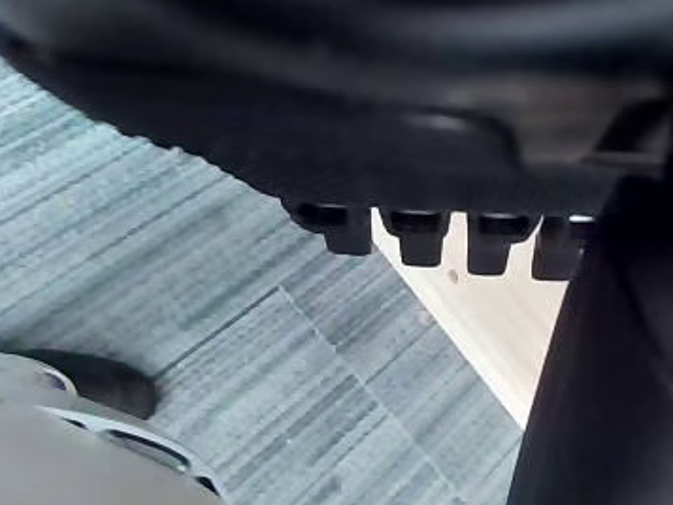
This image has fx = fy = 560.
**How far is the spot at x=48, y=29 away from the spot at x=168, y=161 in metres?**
0.597 metres

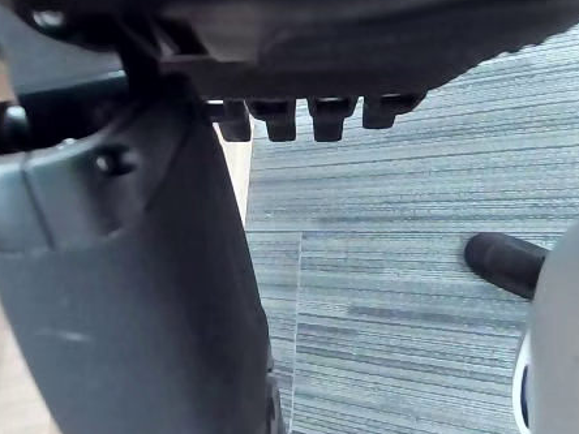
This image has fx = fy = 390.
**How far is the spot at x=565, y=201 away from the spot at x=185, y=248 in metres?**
0.621 metres

